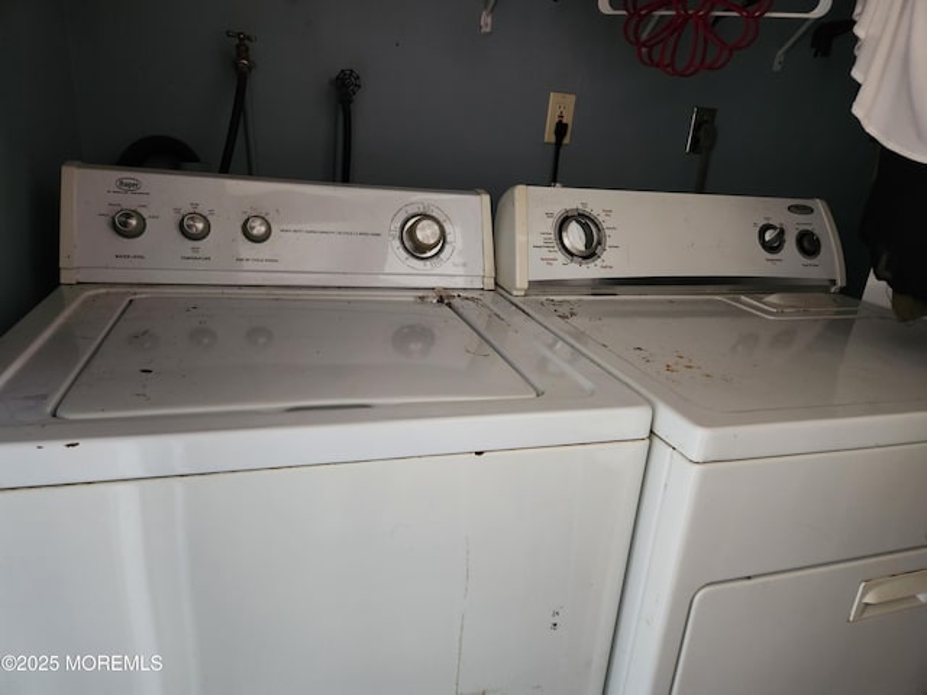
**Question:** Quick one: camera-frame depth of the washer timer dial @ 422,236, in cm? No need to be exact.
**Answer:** Approximately 121 cm.

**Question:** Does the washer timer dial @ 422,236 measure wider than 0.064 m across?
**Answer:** Yes.

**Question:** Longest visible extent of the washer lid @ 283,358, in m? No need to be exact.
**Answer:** Approximately 0.48 m.

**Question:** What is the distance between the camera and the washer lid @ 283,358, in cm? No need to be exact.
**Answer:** Approximately 89 cm.

